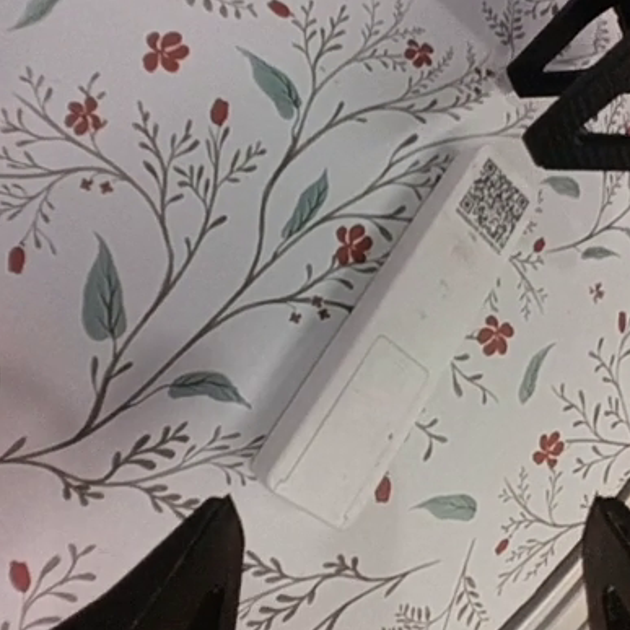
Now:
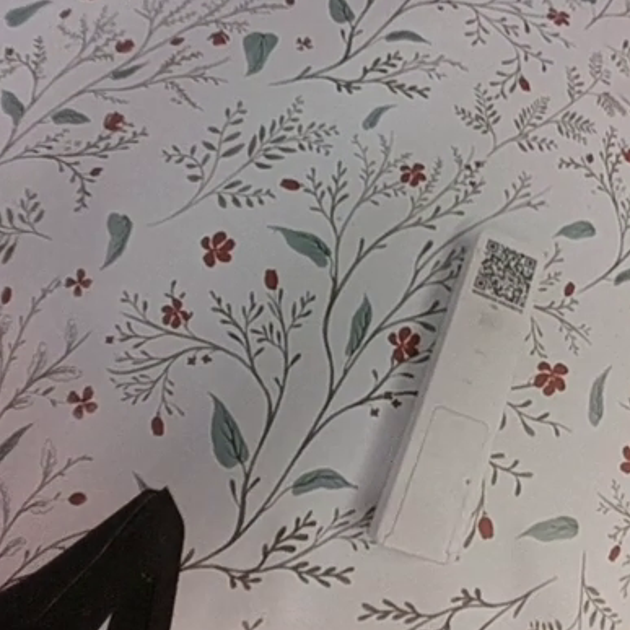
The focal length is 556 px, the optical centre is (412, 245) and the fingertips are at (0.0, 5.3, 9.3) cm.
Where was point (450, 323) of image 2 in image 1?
[420, 238]
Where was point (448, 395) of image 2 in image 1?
[395, 325]
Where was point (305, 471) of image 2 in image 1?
[191, 369]
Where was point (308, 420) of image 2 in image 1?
[212, 305]
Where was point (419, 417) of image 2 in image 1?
[356, 342]
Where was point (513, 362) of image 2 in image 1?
[473, 307]
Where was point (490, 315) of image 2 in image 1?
[467, 244]
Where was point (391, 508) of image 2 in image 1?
[295, 447]
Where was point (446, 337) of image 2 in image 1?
[413, 254]
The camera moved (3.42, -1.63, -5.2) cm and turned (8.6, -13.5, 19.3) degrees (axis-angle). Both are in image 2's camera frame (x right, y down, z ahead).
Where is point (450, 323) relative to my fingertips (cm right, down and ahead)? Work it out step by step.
Same point in image 1: (420, 238)
Lens distortion: small
Without the rotation = (420, 238) rotated by (-8.6, 13.5, -19.3) degrees = (564, 297)
Shift in x = 564 - 450 = 114 px
Pixels from centre = 564 - 412 = 152 px
Depth = (focal length × move right - pixels from centre × move ahead) / shift = (556 × 3.42 - 152 × (-5.2)) / 114 = (1901.52 - (-790.4)) / 114 = 2691.92 / 114 = 23.6 cm
Right of the camera = (x - centre x) × depth / focal length = (450 - 412) × 23.6 / 556 = 1.6 cm
Down from the camera = (y - centre y) × depth / focal length = (323 - 245) × 23.6 / 556 = 3.3 cm
From the fingertips = (right, down, depth) - fingertips = (1.6, 3.3, 23.6) - (0.0, 5.3, 9.3) = (1.6, -2.0, 14.3) cm
Between the fingers? no
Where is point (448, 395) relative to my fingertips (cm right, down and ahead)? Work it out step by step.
Same point in image 1: (395, 325)
Lens distortion: small
Without the rotation = (395, 325) rotated by (-8.6, 13.5, -19.3) degrees = (571, 393)
Shift in x = 571 - 448 = 123 px
Pixels from centre = 571 - 412 = 159 px
Depth = (focal length × move right - pixels from centre × move ahead) / shift = (556 × 3.42 - 159 × (-5.2)) / 123 = (1901.52 - (-826.8)) / 123 = 2728.32 / 123 = 22.2 cm
Right of the camera ≈ 1.5 cm
Down from the camera ≈ 6.2 cm
From the fingertips = (right, down, depth) - fingertips = (1.5, 6.2, 22.2) - (0.0, 5.3, 9.3) = (1.5, 0.9, 12.9) cm
Between the fingers? no
